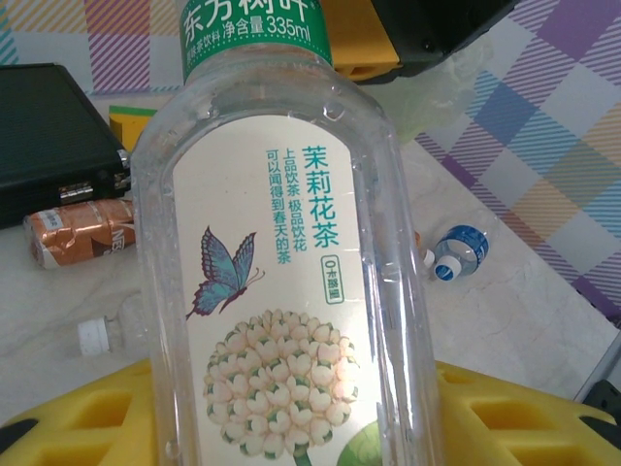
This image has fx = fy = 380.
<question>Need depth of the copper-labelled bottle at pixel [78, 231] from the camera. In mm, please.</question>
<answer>353 mm</answer>
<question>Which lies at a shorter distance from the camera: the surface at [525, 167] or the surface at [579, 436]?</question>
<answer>the surface at [579, 436]</answer>
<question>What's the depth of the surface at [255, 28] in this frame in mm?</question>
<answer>84 mm</answer>
